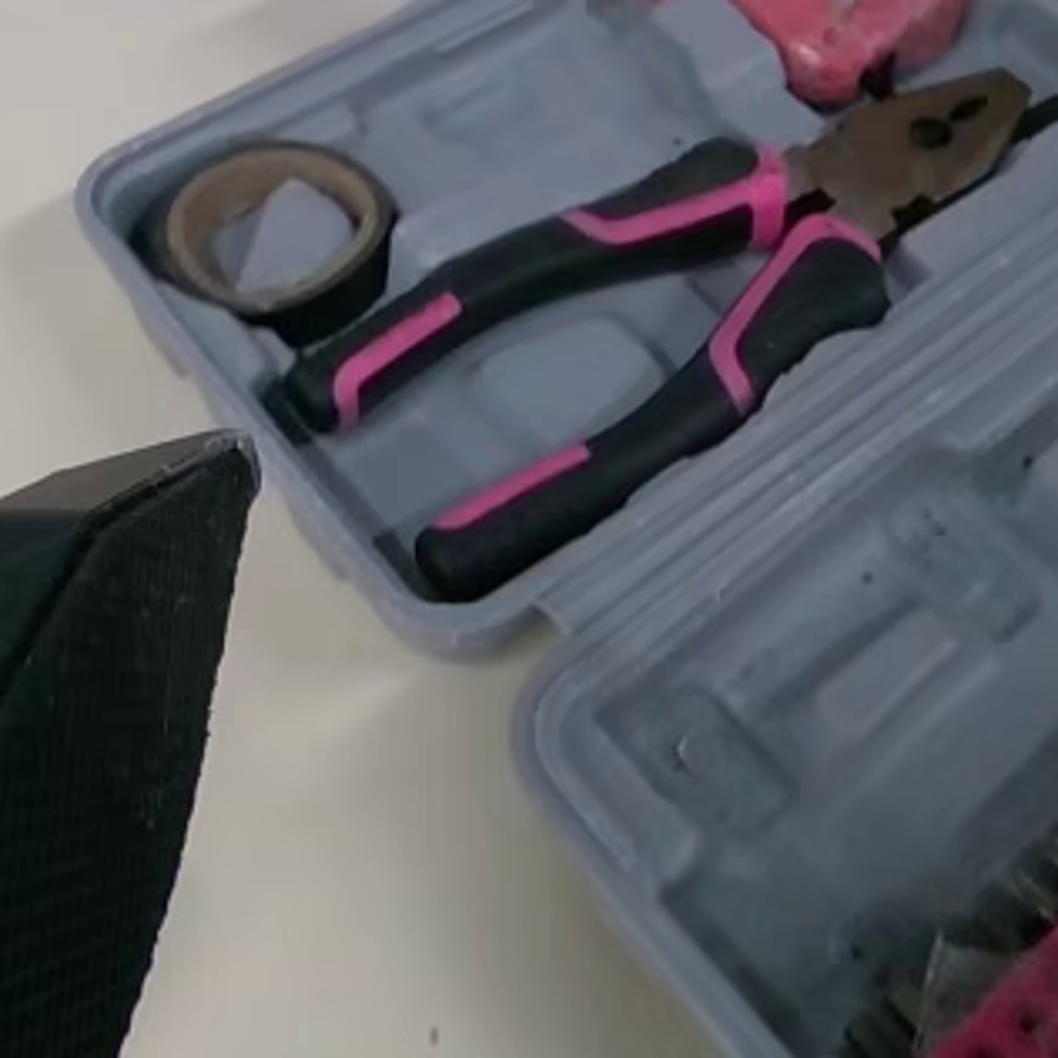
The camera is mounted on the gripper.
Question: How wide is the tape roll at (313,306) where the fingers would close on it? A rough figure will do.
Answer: Something like 44 mm.

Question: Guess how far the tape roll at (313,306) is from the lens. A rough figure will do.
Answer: Depth: 233 mm.

